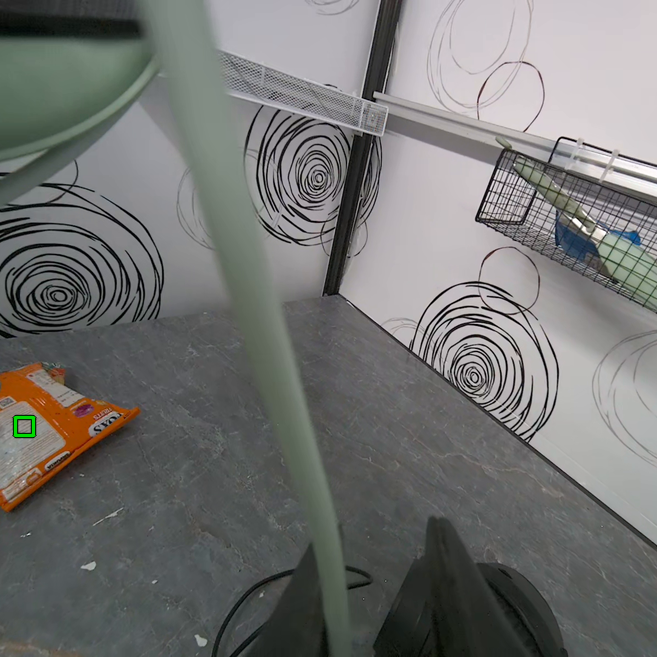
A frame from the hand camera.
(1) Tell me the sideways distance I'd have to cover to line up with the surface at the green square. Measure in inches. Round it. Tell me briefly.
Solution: Just about 14 in to the left.
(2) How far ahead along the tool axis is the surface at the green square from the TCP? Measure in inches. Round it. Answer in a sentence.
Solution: It's 9 in.
